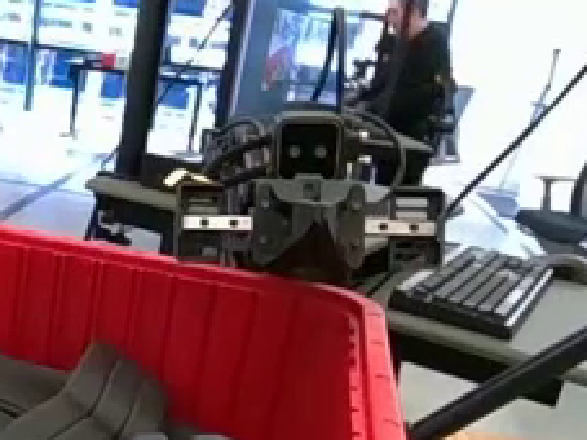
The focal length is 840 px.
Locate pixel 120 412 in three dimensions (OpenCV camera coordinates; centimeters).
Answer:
(-12.3, 13.7, 58.1)

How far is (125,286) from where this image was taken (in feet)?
2.16

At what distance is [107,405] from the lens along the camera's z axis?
1.899 ft

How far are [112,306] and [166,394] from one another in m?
0.08

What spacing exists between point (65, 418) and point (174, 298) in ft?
0.49

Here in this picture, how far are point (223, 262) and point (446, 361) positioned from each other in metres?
0.50

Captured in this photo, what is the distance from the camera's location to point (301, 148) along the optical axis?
2.045ft

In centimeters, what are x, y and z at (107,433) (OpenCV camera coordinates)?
(-12.6, 14.5, 55.0)

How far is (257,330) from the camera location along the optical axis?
2.178 ft

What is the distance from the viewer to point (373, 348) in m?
0.55

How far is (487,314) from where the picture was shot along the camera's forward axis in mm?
1156

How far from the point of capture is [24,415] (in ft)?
1.71

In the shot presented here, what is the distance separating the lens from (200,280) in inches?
25.99

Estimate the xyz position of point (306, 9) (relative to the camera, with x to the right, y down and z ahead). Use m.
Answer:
(0.010, -0.346, 1.476)

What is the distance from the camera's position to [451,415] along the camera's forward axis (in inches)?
32.79
